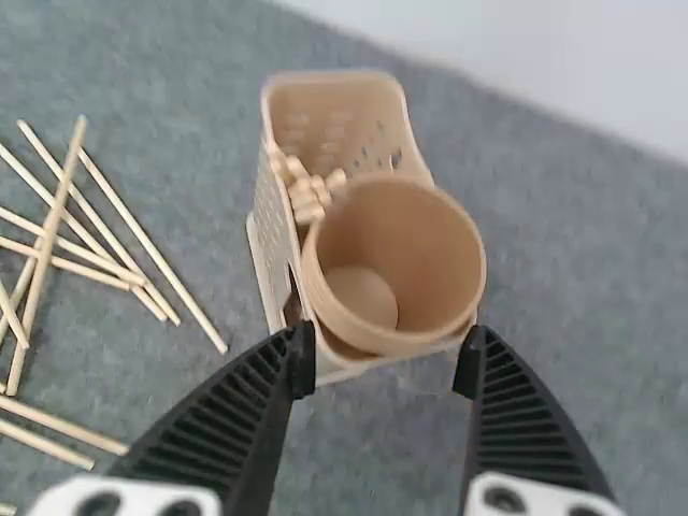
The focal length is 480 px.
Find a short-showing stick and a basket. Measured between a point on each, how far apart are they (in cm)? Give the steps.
Short-showing stick: at (97, 174), depth ≈ 35.8 cm
Basket: at (330, 118), depth ≈ 27.0 cm
Difference in the image plane ≈ 17.7 cm
Depth difference = 35.8 - 27.0 = 8.8 cm
Total distance = √(difference in the image plane² + depth difference²) = √(17.7² + 8.8²) = 19.8 cm
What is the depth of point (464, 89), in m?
0.489
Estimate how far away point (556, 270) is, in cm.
44.1
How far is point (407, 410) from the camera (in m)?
0.361
